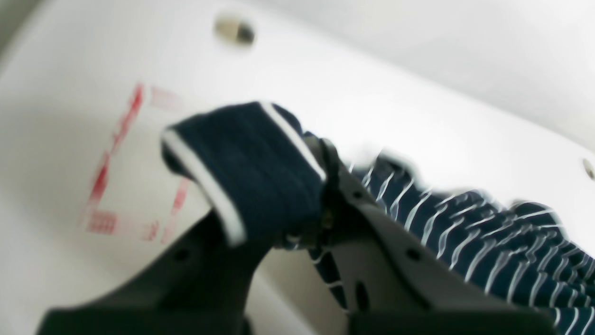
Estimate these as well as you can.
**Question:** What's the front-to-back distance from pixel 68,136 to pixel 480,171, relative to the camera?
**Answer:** Roughly 18.5 cm

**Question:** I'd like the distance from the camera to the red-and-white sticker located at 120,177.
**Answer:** Roughly 27.1 cm

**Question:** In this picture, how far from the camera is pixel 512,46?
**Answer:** Roughly 46.8 cm

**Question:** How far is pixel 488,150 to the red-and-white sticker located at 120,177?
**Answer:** Roughly 60.4 cm

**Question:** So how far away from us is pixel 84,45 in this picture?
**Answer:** Roughly 32.6 cm

